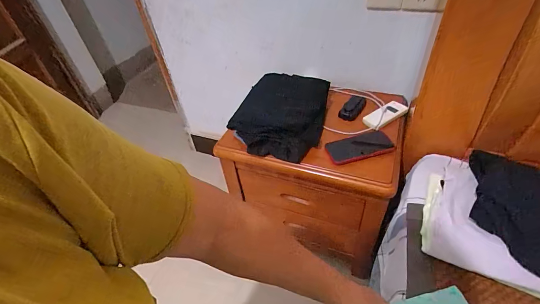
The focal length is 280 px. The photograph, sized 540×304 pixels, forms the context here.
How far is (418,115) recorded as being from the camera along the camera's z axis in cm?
69.3

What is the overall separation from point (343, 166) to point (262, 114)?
24.4 centimetres

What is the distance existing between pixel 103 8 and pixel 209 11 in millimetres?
526

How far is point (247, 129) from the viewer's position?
0.738m

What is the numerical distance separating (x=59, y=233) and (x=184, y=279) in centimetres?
37.9

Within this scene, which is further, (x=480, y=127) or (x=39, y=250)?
(x=480, y=127)

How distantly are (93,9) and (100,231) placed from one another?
144.6 cm

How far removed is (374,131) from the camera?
2.487 feet

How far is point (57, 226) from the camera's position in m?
0.159

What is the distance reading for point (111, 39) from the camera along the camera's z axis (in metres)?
1.281

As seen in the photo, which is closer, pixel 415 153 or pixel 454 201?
pixel 454 201

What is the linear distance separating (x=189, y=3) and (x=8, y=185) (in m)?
1.124

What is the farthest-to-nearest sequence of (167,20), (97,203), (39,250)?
(167,20), (97,203), (39,250)

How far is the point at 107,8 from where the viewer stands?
1.198m

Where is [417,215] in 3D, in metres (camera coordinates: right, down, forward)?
(0.297, 0.129, 0.567)

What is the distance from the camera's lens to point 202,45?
1.178 m

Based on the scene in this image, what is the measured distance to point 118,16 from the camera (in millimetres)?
1191

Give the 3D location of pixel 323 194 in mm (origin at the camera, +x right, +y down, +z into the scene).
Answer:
(147, 117, 767)

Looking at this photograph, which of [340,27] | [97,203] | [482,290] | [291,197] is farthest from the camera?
[291,197]

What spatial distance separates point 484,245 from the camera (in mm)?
414

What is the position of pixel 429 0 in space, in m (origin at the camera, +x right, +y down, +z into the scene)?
(0.389, -0.369, 0.687)

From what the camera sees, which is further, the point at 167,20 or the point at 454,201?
the point at 167,20

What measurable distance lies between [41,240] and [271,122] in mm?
590
